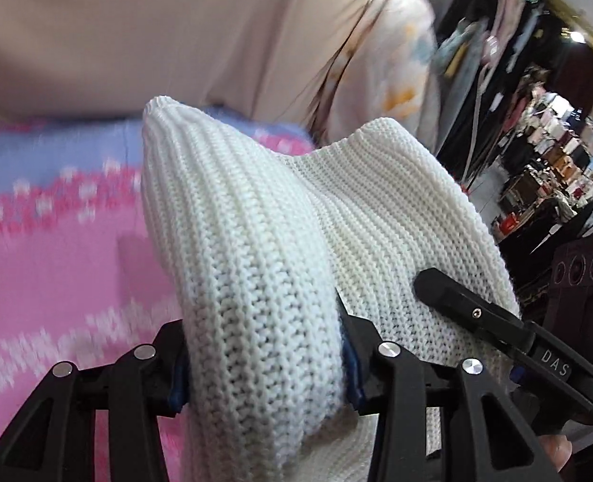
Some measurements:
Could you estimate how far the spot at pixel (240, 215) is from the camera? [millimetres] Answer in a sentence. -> I'd say 93 mm.
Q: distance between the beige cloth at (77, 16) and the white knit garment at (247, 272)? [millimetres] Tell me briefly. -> 537 mm or so.
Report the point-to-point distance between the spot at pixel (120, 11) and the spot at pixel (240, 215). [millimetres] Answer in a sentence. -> They're about 525 mm apart.
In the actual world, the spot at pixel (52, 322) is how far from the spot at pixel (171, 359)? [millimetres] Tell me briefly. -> 357 mm or so.
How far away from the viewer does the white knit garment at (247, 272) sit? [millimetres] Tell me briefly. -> 84 mm, roughly.
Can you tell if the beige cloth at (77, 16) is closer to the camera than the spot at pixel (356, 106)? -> yes
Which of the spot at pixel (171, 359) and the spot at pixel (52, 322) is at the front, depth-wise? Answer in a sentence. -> It looks like the spot at pixel (171, 359) is nearer.
